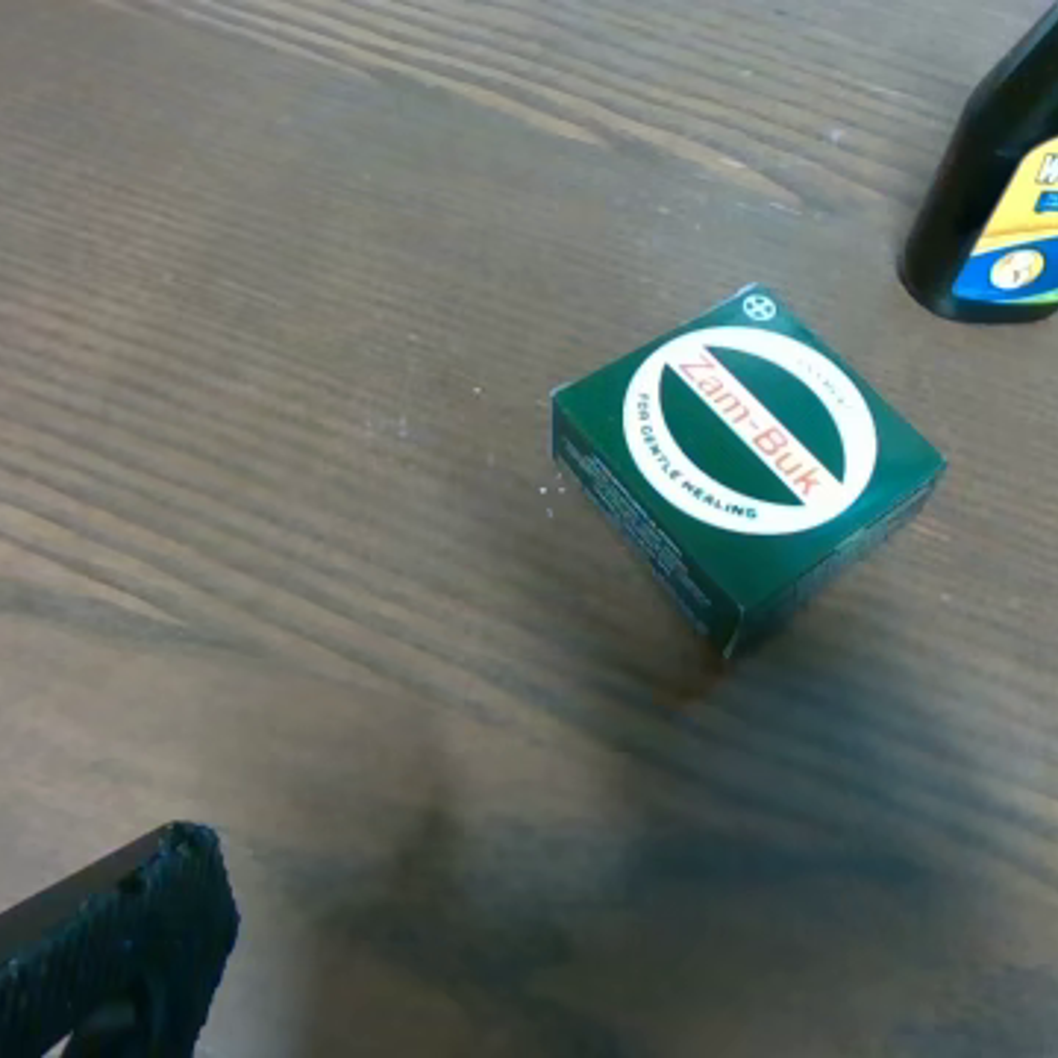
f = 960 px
- For my lab report, what is the width of the green Zam-Buk box? Give it in cm. A rough figure will do. Answer in JSON.
- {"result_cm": 6}
- Find the depth of the green Zam-Buk box. Give it in cm. A rough figure will do. Answer in JSON.
- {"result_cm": 20}
